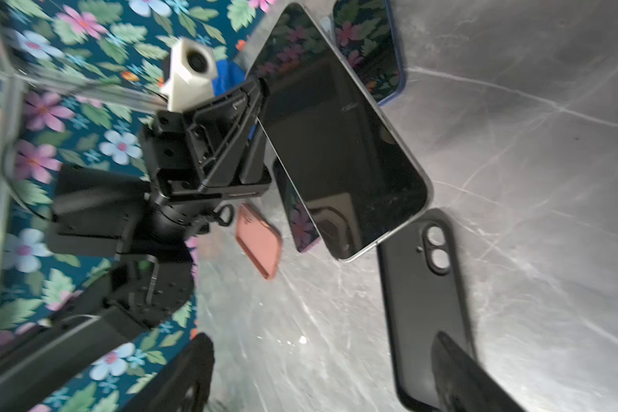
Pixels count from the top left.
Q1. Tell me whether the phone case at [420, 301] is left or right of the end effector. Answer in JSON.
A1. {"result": "right"}

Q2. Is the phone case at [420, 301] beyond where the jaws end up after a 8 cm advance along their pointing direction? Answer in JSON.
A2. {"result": true}

